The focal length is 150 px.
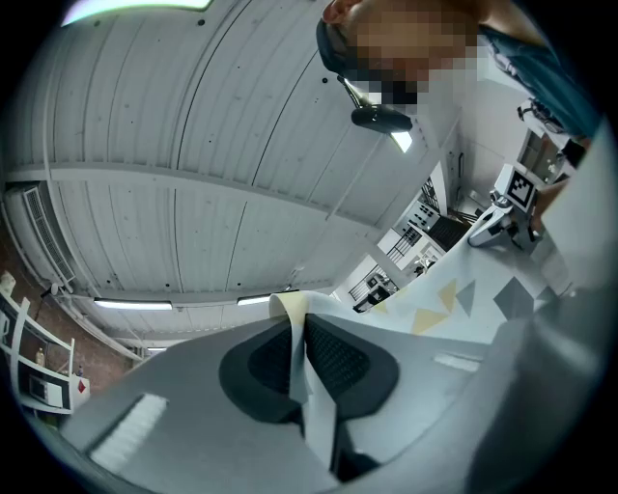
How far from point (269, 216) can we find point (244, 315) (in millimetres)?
2954

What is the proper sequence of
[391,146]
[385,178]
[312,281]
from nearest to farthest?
[391,146], [385,178], [312,281]

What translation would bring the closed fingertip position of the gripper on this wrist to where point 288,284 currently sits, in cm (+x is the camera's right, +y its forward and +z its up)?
(-39.8, 299.7, -81.1)

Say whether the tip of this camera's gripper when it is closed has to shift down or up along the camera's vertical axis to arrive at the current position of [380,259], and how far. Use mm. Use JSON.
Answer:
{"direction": "down", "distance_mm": 257}

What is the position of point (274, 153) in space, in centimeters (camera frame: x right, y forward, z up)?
(-30.8, 128.2, 89.9)

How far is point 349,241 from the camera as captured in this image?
308.8cm

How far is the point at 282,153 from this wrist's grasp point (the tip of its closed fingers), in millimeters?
1565

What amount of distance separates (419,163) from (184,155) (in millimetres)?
3813

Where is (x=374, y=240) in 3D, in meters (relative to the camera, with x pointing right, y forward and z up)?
(1.539, 3.108, 0.092)

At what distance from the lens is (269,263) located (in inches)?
94.59

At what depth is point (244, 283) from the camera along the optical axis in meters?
2.449

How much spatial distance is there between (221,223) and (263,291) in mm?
1758

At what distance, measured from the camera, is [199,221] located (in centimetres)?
140.0

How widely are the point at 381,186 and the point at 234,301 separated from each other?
333.5cm

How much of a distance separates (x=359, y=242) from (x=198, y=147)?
335.5cm

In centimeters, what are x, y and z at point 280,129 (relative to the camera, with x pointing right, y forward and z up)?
(-23.9, 114.4, 108.1)

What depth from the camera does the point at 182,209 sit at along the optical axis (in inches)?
48.09

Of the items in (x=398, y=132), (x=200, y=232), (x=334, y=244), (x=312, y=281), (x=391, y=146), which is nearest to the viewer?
(x=398, y=132)

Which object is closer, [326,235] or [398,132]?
[398,132]

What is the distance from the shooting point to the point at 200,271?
183.5 cm

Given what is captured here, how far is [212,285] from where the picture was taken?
2.126 metres

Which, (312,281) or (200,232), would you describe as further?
(312,281)

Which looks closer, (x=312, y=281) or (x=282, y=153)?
(x=282, y=153)

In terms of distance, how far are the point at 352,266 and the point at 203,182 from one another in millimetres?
3354

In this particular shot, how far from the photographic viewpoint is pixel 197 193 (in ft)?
3.978

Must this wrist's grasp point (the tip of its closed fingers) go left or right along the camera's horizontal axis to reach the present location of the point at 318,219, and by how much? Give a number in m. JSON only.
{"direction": "right", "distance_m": 0.178}

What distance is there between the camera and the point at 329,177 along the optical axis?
1737 millimetres
